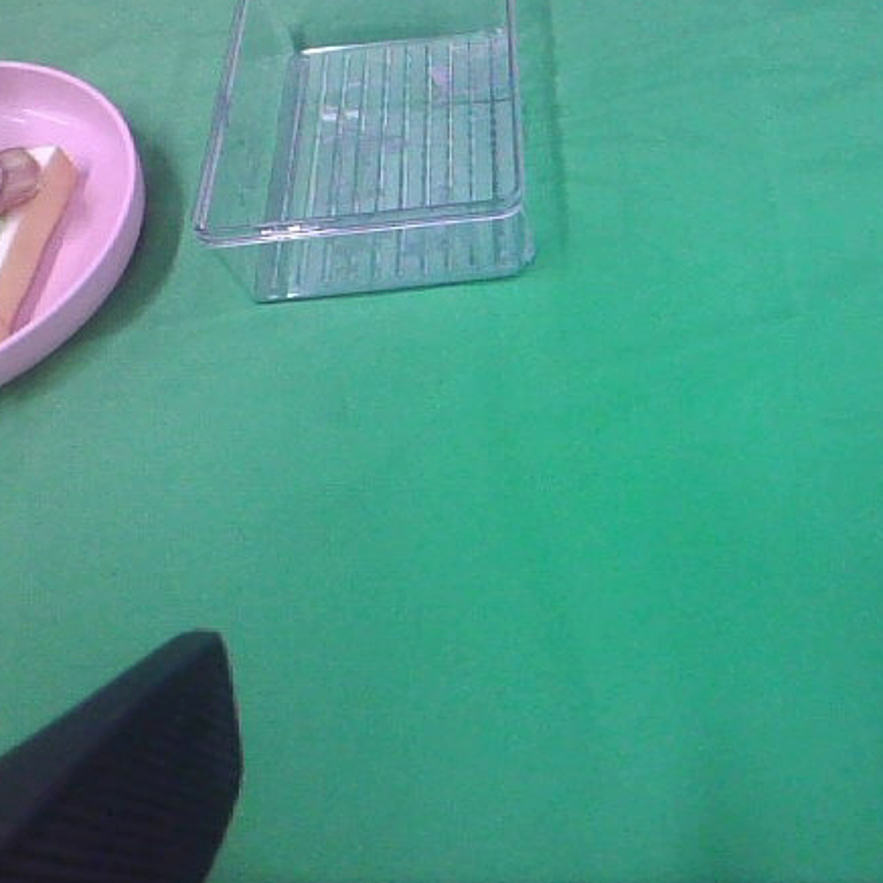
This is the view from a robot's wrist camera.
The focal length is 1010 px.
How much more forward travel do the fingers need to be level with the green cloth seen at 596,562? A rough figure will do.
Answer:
Approx. 9in.
